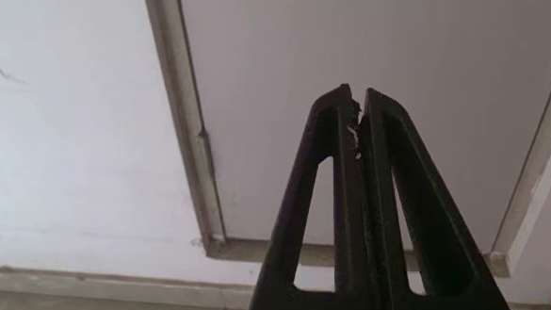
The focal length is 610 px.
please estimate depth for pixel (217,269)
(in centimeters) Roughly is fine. It's 121 centimeters away.
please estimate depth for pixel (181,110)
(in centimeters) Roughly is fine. It's 92 centimeters away.
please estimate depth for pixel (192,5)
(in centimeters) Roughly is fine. It's 78 centimeters away.
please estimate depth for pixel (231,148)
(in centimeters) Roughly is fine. It's 98 centimeters away.
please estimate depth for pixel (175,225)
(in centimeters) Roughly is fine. It's 111 centimeters away.
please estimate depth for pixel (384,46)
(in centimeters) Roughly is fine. It's 79 centimeters away.
